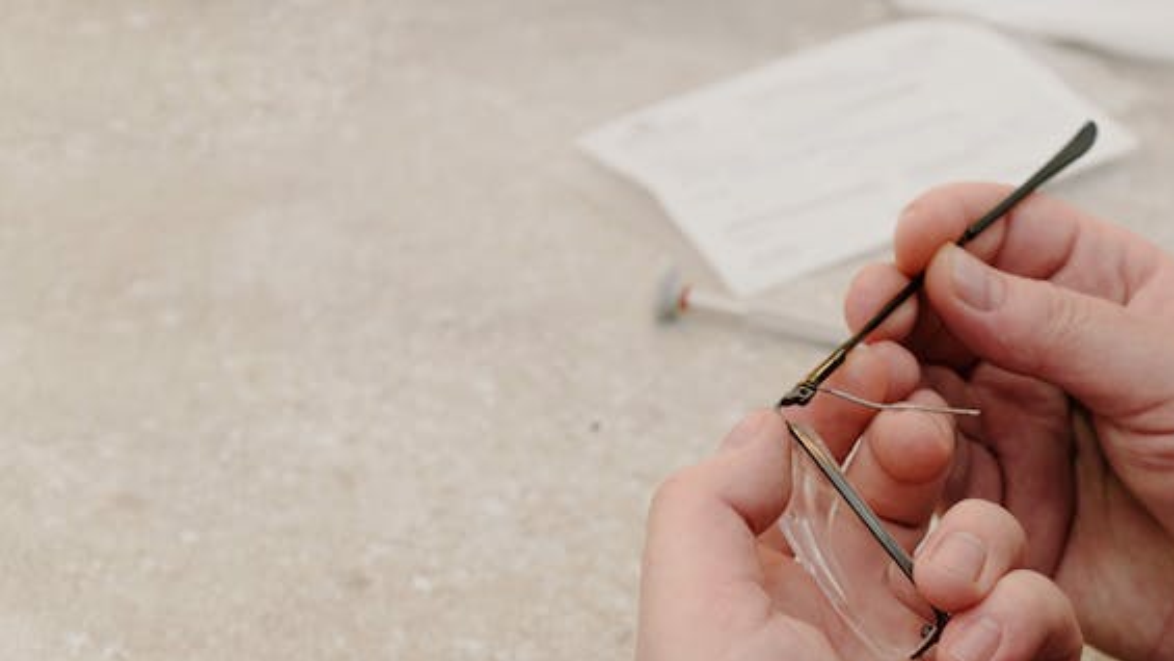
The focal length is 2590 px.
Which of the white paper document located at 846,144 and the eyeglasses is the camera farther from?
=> The white paper document.
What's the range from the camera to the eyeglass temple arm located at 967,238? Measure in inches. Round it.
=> Roughly 27 inches.
